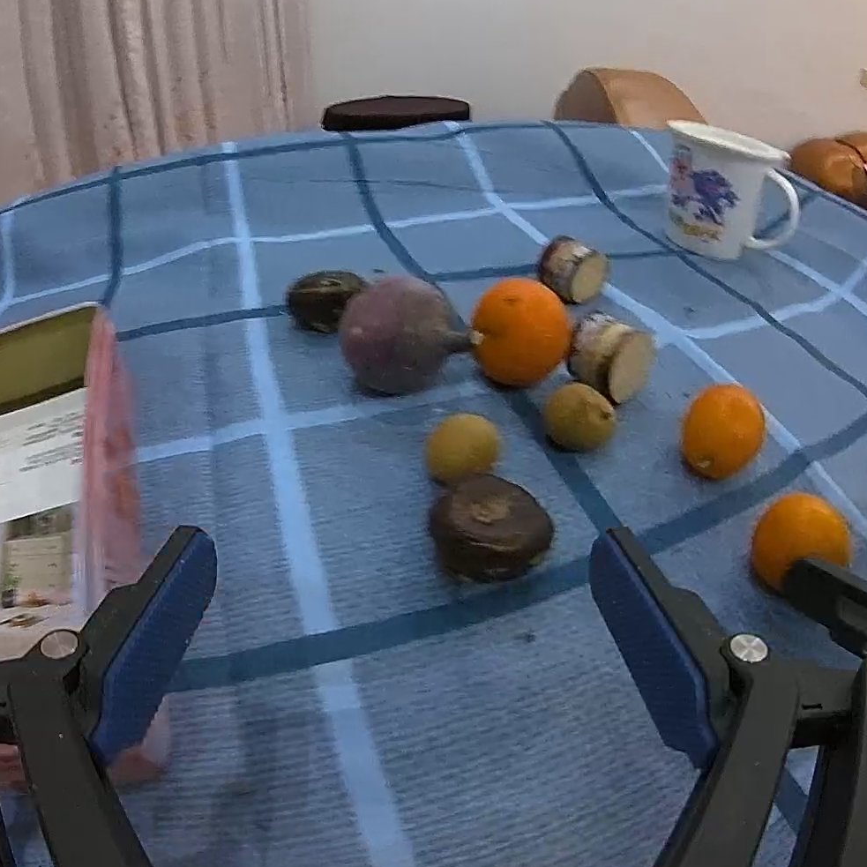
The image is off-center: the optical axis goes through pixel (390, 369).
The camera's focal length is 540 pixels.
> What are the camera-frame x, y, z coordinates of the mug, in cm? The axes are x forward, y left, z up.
(32.9, -23.9, 16.1)
